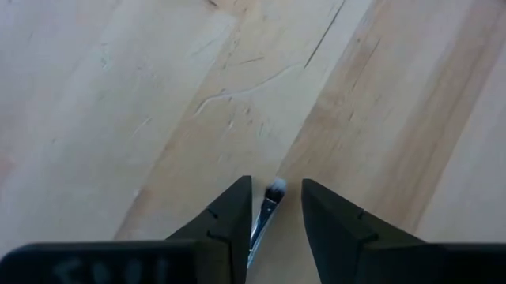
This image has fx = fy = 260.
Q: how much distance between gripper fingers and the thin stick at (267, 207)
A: approximately 11 mm
